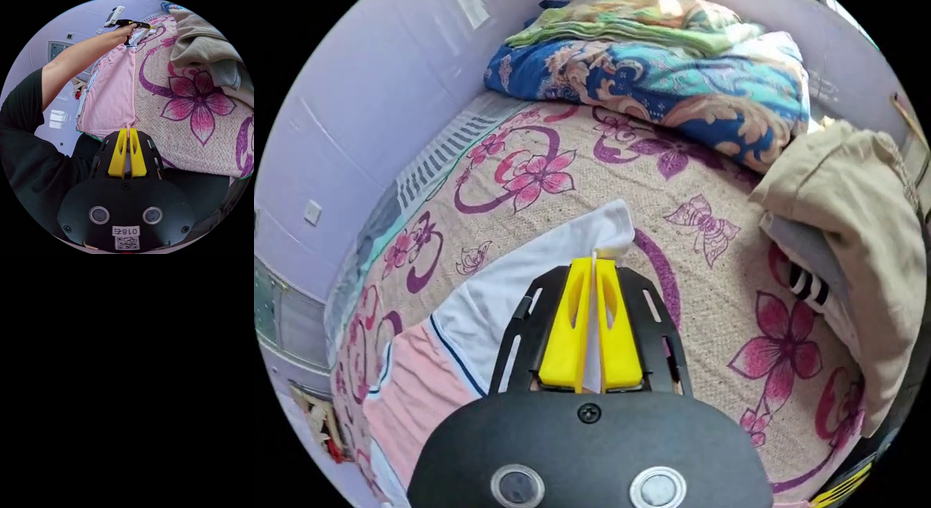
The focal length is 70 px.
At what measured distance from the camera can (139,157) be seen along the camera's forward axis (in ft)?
0.238

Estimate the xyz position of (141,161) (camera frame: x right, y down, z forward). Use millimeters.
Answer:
(14, 31, 69)

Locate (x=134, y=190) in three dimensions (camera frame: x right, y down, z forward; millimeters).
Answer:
(5, 42, 42)

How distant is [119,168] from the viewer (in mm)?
64

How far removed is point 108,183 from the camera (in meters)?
0.046

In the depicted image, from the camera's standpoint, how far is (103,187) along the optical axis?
43 mm

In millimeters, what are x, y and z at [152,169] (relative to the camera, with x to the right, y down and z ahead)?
(23, 37, 61)

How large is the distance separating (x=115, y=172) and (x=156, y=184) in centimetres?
3.5

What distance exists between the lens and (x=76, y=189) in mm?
39

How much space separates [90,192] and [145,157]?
5.9 cm

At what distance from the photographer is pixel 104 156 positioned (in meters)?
0.073

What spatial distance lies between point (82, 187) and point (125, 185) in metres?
0.033

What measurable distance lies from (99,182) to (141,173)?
0.117 ft

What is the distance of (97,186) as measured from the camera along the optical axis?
0.142 ft

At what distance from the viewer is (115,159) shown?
0.071m

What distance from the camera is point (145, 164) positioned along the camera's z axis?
0.218 ft
